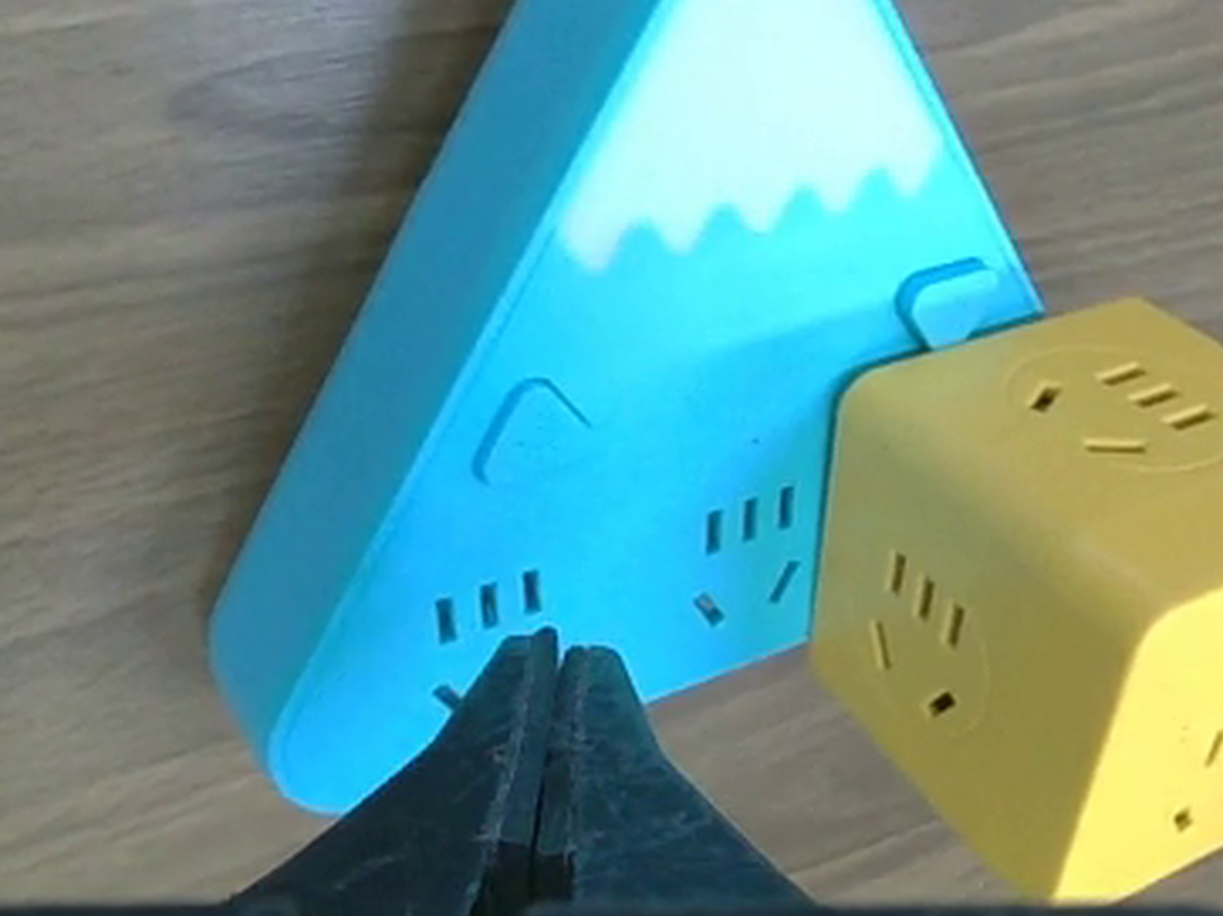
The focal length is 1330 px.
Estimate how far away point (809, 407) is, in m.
0.188
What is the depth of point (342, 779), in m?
0.180
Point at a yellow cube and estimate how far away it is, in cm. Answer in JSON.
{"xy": [1126, 569], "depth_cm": 15.2}
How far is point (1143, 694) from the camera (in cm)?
15.3
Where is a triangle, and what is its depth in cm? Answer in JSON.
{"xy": [707, 204], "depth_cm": 16.3}
